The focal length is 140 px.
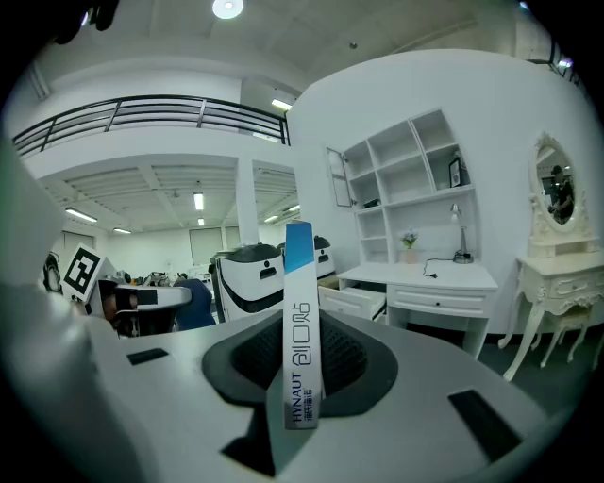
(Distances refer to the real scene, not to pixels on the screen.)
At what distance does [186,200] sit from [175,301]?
4222mm

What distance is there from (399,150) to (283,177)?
2580 mm

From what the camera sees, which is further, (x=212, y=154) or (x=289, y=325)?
(x=212, y=154)

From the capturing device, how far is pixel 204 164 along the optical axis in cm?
168.3

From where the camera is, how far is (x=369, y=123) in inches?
46.24

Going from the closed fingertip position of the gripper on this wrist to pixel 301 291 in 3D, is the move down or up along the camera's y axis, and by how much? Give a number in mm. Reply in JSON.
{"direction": "up", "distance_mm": 19}

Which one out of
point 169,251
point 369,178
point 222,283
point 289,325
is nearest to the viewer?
point 289,325

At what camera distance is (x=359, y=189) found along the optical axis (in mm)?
1344

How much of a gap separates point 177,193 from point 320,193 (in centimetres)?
266.9

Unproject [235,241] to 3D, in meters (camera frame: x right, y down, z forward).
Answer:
(-2.338, -0.004, 4.841)

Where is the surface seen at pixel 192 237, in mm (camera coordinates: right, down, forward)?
(-3805, -172, 4340)

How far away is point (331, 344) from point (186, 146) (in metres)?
2.334

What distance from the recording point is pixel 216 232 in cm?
483.0

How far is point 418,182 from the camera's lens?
955mm

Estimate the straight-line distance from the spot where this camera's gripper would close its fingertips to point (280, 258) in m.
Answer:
1.184

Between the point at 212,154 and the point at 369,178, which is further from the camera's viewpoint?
the point at 212,154

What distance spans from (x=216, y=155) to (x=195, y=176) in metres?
1.165

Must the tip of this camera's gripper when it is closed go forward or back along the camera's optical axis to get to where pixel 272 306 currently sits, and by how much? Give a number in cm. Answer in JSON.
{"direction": "forward", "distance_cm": 97.1}

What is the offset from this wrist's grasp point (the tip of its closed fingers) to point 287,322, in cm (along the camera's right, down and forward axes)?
(-0.2, 0.1, -1.8)

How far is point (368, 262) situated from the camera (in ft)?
4.241

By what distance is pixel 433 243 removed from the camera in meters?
0.926

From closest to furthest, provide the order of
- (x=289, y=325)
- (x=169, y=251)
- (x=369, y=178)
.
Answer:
(x=289, y=325) → (x=369, y=178) → (x=169, y=251)

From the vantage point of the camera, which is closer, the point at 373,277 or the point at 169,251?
the point at 373,277

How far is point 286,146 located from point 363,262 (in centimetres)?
231.7

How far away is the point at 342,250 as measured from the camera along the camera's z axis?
1727mm

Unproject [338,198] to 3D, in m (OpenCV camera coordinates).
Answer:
(0.311, -0.362, 1.138)

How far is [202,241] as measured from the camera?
14.837ft
